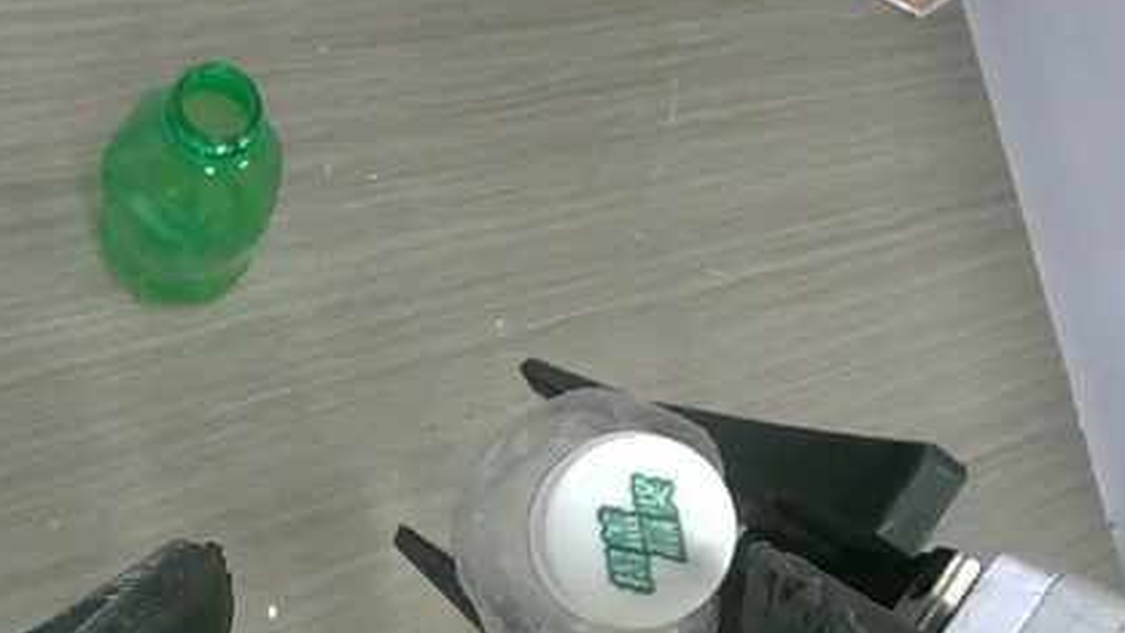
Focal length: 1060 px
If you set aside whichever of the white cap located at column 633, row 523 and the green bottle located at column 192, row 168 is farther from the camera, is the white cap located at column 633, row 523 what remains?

Yes

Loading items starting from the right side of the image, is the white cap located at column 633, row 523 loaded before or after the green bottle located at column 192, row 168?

Before

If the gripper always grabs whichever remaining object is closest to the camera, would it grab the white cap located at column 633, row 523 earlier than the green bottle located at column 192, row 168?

Yes

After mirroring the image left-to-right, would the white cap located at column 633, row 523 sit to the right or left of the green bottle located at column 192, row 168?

Left

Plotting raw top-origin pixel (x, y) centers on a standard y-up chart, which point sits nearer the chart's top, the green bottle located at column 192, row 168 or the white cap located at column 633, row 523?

The white cap

